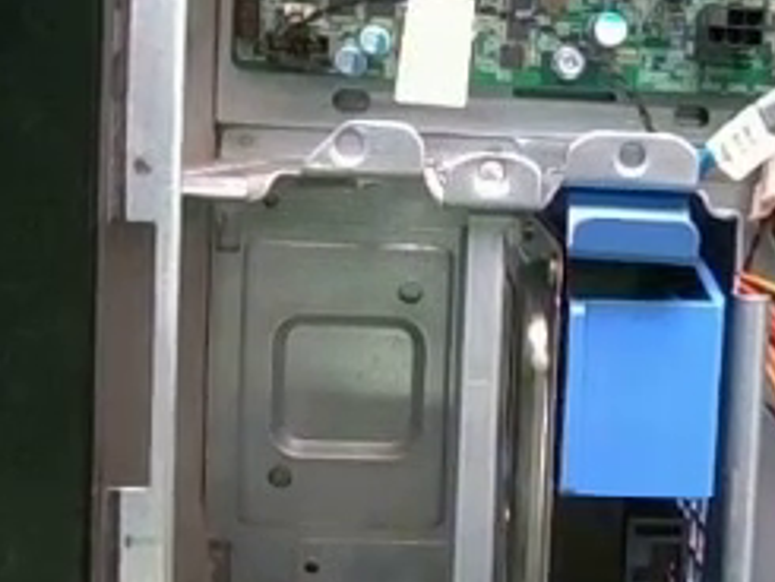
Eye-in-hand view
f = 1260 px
Given a maximum jaw aperture of 4.8 cm, is the blue bracket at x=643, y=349 narrow enough to be grasped between the jaws? Format: JSON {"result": true}
Does the blue bracket need to be pushed right or left to be horizontally centred in the photo? Format: JSON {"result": "left"}
